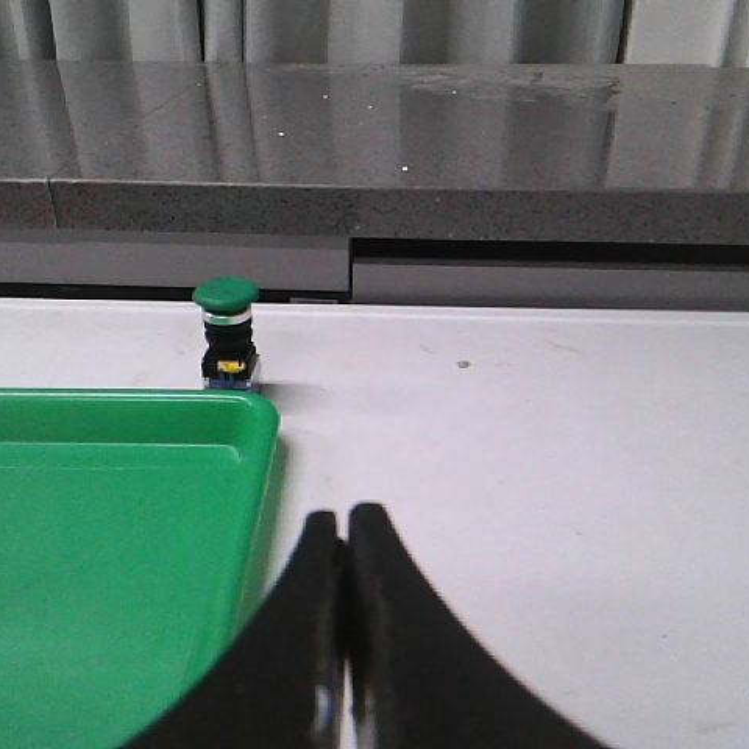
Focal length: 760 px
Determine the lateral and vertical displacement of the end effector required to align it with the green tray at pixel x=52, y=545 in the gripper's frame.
Left: 141 millimetres, down: 144 millimetres

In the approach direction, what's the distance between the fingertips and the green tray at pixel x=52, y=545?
219 millimetres

